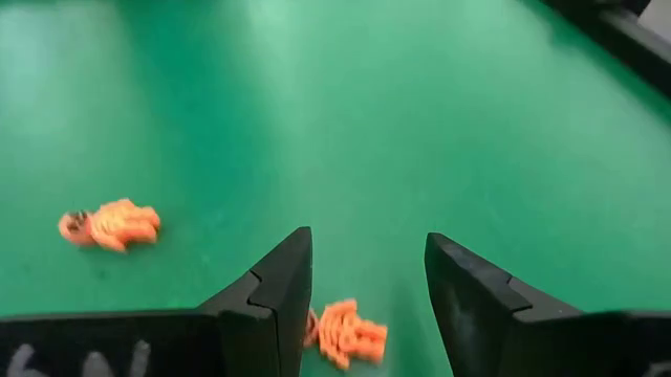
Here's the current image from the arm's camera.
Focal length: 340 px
Compared with the fingertips, the orange decoration at pixel <124, 223> sits off to the side by 0.090 m to the left.
The estimated depth of the orange decoration at pixel <124, 223> from the camera is 0.125 m.
